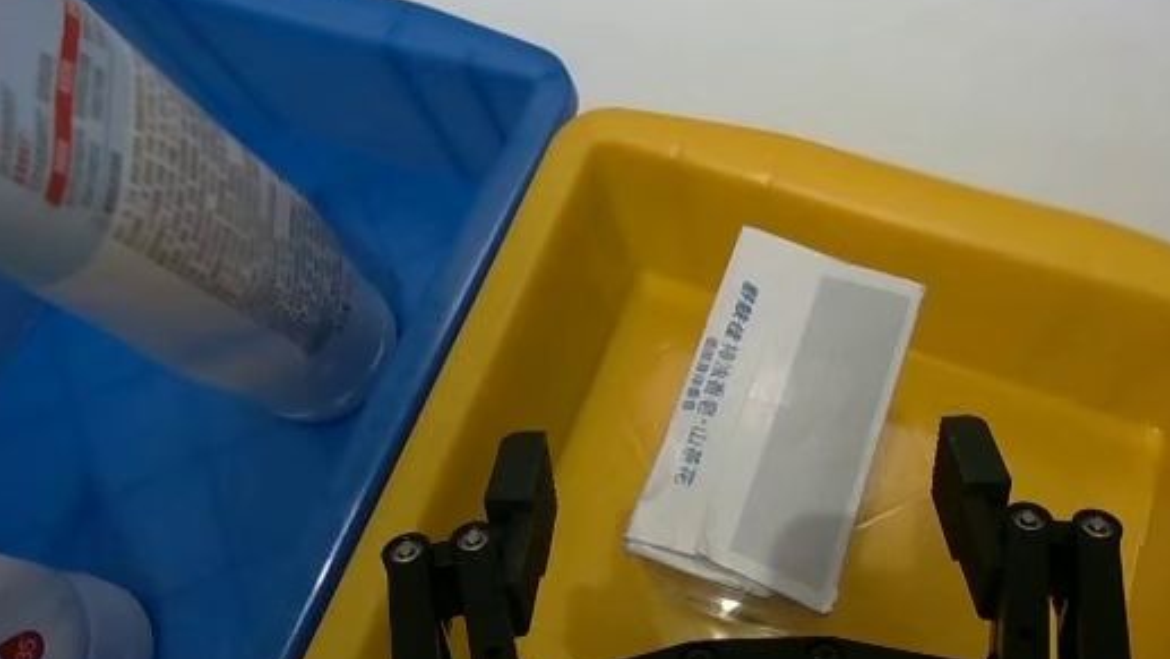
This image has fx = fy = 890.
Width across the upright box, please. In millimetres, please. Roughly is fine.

31 millimetres

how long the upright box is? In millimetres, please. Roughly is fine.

54 millimetres

